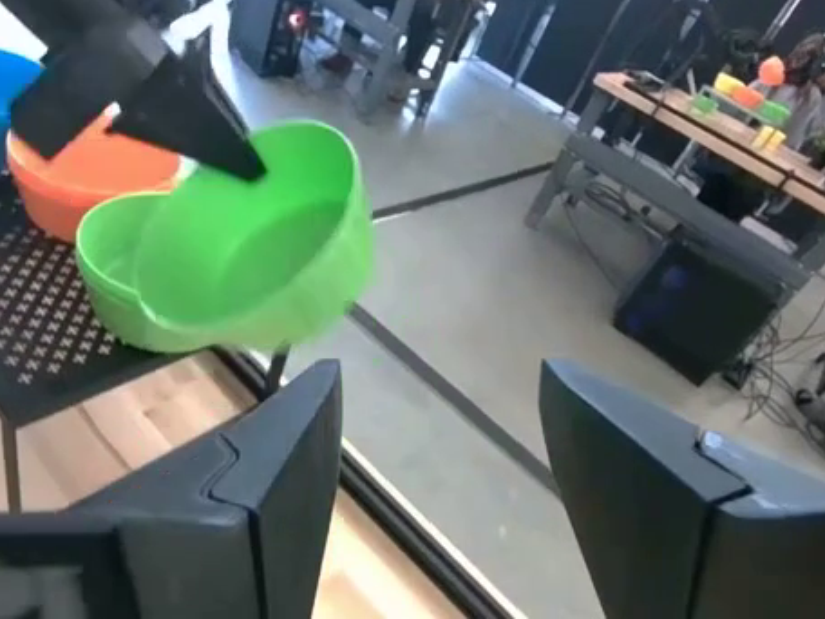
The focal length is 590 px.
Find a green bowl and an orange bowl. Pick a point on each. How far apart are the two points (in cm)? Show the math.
Green bowl: at (254, 265), depth ≈ 31.5 cm
Orange bowl: at (105, 165), depth ≈ 47.9 cm
Gap across the image ≈ 18.5 cm
Depth gap = 47.9 − 31.5 = 16.4 cm
Straight-line distance = √(gap across the image² + depth gap²) = √(18.5² + 16.4²) = 24.7 cm
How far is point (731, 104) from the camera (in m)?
2.757
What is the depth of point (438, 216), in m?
2.931
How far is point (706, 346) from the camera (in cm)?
245.7
